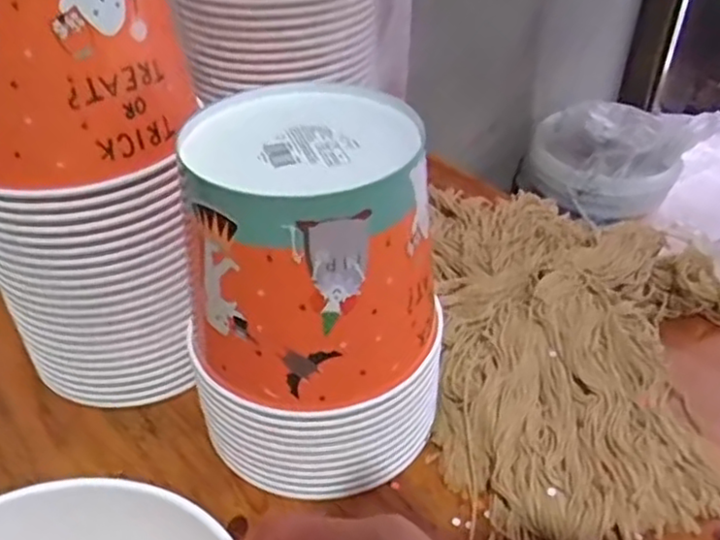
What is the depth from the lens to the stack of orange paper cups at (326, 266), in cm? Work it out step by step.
Opposite edges: (297, 84), (326, 501)
Physical size across the view ≈ 26.2 cm
Size in the image = √((326 - 297)² + (501 - 84)²) = 418 px
Focal length ≈ 680 px
Distance from the camera = focal length · physical size / size in the image = 680 · 26.2 / 418 = 42.6 cm
